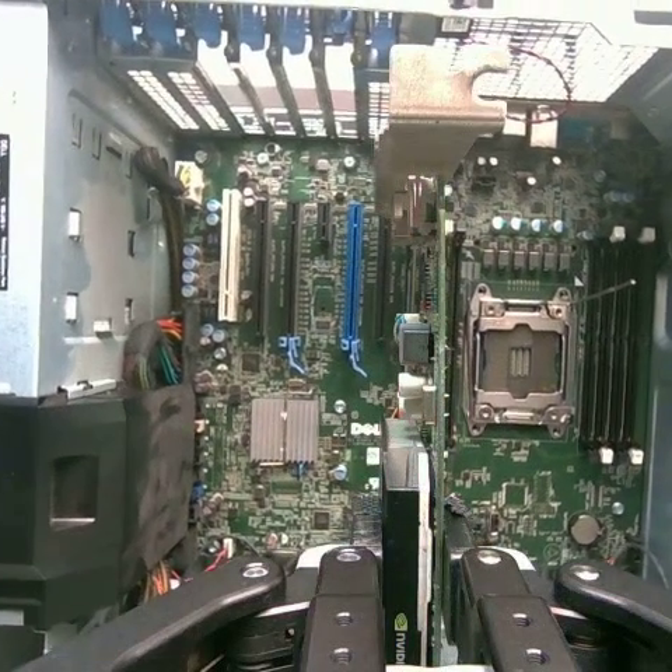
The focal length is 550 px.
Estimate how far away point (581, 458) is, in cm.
37.9
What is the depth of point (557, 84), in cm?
31.6
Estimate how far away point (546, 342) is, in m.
0.374
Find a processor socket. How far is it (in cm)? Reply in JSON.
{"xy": [521, 339], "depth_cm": 37.4}
